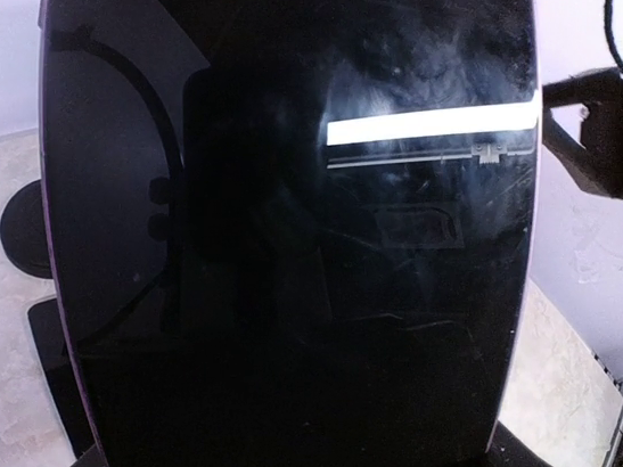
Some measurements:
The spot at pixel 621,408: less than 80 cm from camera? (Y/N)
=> Y
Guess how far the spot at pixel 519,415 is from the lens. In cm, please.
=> About 37.4 cm
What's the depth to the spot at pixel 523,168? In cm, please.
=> About 5.3 cm
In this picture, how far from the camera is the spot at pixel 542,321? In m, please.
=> About 0.491 m
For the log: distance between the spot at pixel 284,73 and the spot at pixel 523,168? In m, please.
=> About 0.036 m
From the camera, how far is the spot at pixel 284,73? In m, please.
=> About 0.046 m
